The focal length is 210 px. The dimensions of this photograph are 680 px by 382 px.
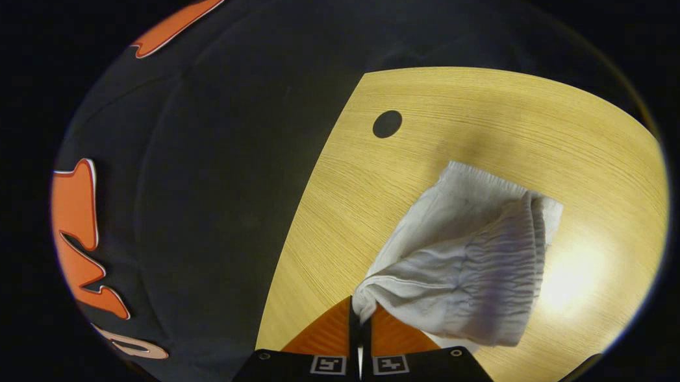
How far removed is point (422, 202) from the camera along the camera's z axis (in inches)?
9.07

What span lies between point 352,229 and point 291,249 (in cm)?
19.6

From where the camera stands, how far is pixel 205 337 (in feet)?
1.147

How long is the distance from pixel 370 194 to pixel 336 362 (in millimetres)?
268

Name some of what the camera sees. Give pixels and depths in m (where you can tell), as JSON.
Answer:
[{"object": "trousers", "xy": [471, 257]}, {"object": "table", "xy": [490, 115], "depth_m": 0.192}]

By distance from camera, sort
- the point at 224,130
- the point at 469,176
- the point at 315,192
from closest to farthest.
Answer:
the point at 469,176, the point at 224,130, the point at 315,192

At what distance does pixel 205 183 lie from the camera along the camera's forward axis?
333mm

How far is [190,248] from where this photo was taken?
33.7 centimetres

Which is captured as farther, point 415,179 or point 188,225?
point 188,225

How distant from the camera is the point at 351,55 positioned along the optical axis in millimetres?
380

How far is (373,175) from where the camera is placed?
31.3 centimetres

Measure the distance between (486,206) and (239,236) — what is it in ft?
1.420

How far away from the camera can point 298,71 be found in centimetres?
34.7

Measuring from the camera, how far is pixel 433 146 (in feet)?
0.811

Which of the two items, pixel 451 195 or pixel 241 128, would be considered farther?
pixel 241 128

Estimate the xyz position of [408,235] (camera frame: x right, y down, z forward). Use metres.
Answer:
(0.079, 0.059, 0.228)

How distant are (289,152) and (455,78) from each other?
337 millimetres

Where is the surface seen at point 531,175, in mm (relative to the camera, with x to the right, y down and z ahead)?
(192, -25, 144)
